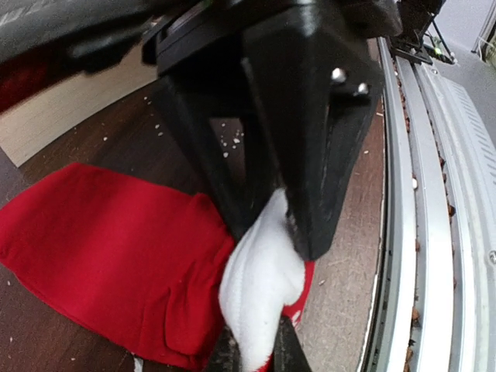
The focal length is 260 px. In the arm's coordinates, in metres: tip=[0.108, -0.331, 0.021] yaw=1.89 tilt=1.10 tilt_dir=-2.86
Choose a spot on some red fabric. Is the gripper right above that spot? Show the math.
Red fabric: at (126, 253)
Going straight down, the gripper lands at: (257, 326)
Gap right in the image ≈ -0.063 m
Gap up in the image ≈ 0.031 m
Image right, in the arm's axes = (cos(yaw), sin(yaw)) = (cos(1.89), sin(1.89)) = (-0.314, 0.949)
Image up, in the arm's axes = (-sin(yaw), cos(yaw)) = (-0.949, -0.314)
Move = gap right × image right + gap up × image up = -0.063 × (-0.314, 0.949) + 0.031 × (-0.949, -0.314) = (-0.010, -0.070) m
Goal = tip + move = (0.108, -0.331) + (-0.010, -0.070) = (0.098, -0.401) m
Length of the move = √((-0.010)² + (-0.070)²) = 0.071 m
Lined up (within 0.02 m)? 0.071 ≥ 0.02, so no
